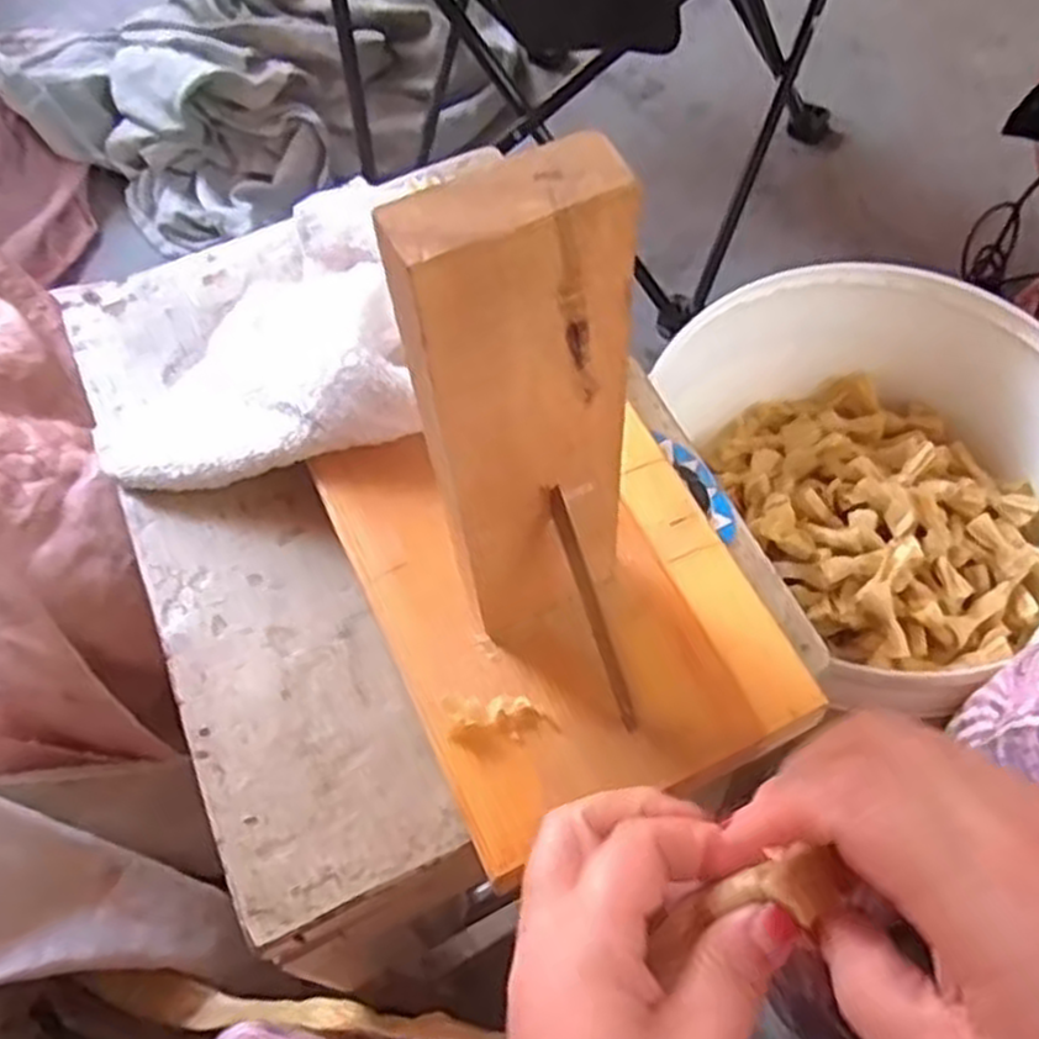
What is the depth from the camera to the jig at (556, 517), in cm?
31.1
